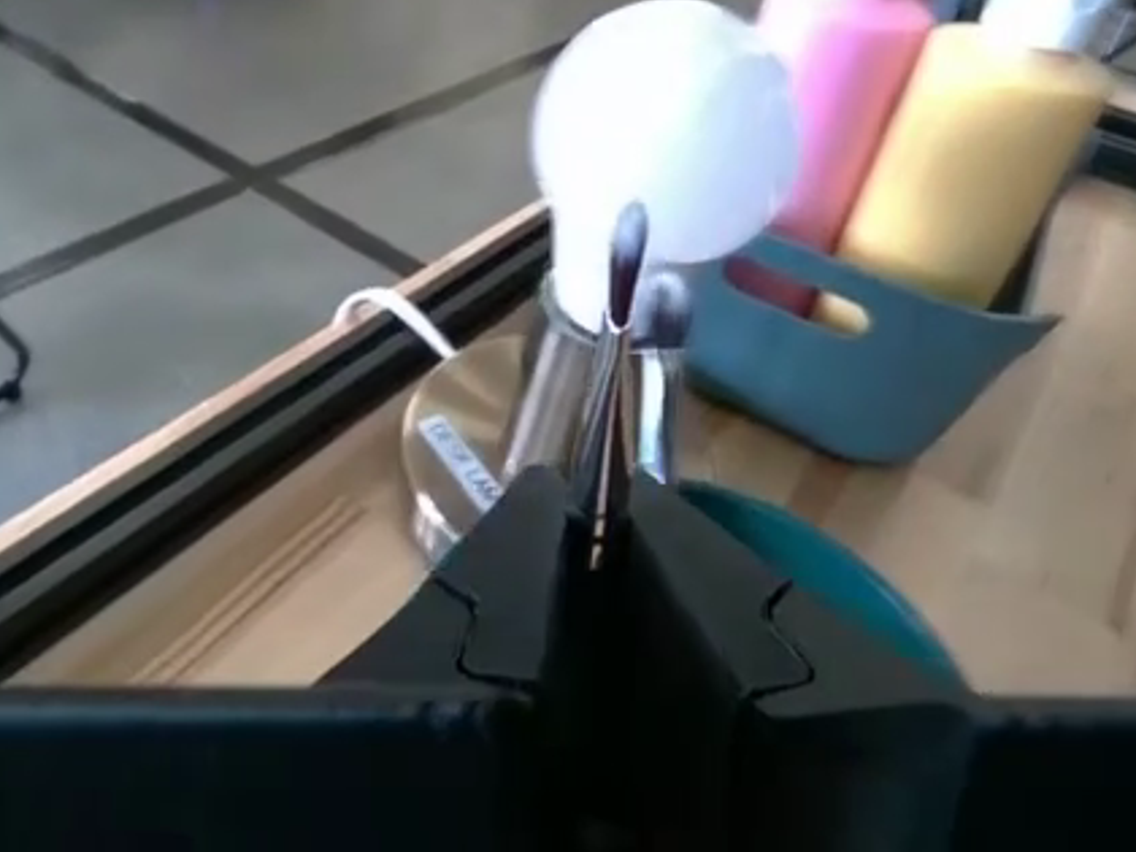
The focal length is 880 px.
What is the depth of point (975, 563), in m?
0.28
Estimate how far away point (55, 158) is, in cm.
205.3
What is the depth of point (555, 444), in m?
0.24
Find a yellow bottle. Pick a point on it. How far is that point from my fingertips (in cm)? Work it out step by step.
Where the fingertips would meet: pixel (592, 525), depth ~ 11.0 cm
Yellow bottle: pixel (1007, 93), depth ~ 23.0 cm
Forward = object depth - fingertip depth = 23.0 - 11.0 = 12.0 cm
Right of the fingertips ~ 12.1 cm
Down from the fingertips ~ -9.3 cm
Total distance = sqrt(forward**2 + right**2 + down**2) = sqrt(12.0**2 + 12.1**2 + (-9.3)**2) = 19.4 cm
